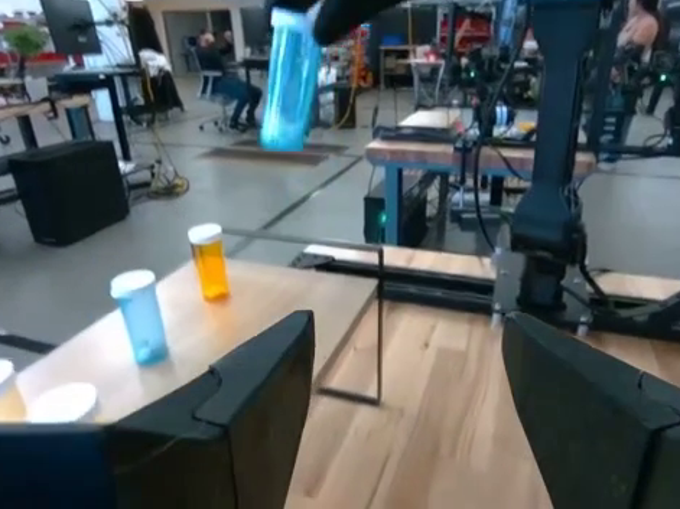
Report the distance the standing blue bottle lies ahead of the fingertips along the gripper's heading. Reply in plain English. 17.9 centimetres forward.
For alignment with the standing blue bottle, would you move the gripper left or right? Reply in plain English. Left, as far as I can tell.
